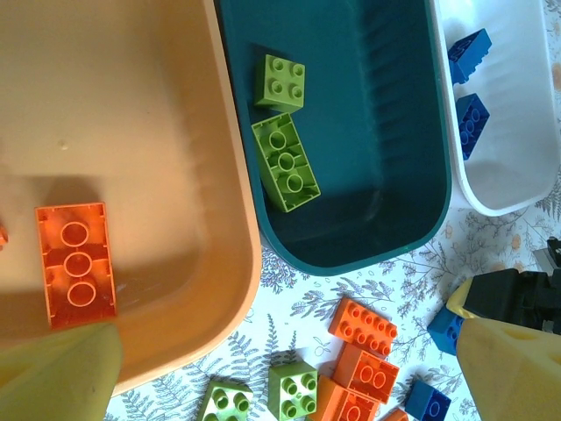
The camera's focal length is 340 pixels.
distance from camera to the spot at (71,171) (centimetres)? 19.5
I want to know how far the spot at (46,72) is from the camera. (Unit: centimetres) 19.0
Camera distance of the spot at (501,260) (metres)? 0.402
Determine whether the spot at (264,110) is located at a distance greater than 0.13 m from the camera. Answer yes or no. yes
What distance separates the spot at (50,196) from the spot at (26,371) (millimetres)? 154
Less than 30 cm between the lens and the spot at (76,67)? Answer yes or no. yes
